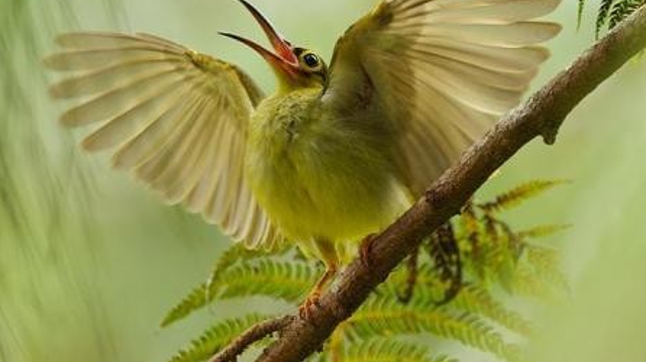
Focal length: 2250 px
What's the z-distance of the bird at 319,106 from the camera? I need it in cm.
about 66.2 cm

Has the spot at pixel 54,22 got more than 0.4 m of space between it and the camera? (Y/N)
Y

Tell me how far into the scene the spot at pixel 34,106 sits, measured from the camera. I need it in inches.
about 20.6 in

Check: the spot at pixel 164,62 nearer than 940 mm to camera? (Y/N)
Y

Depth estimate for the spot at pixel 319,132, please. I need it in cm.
about 65.7 cm

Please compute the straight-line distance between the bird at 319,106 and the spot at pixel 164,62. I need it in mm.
about 80 mm

